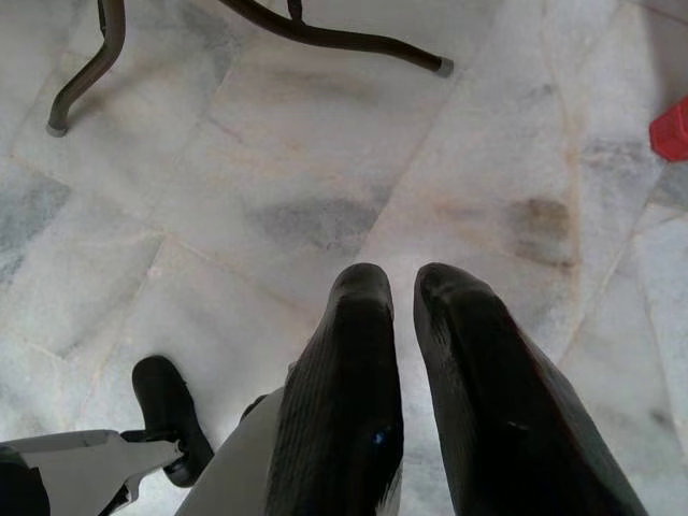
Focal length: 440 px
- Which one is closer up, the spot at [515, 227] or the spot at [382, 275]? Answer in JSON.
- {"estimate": "spot at [382, 275]"}
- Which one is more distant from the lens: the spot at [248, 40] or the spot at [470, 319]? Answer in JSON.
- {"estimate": "spot at [248, 40]"}
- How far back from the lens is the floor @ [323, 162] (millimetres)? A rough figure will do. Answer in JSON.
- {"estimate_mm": 671}
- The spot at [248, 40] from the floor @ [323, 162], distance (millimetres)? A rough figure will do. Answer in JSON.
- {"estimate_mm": 242}
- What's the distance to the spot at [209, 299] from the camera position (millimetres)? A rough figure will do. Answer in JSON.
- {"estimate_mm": 662}
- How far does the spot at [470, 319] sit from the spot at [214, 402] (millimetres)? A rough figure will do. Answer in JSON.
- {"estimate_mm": 654}
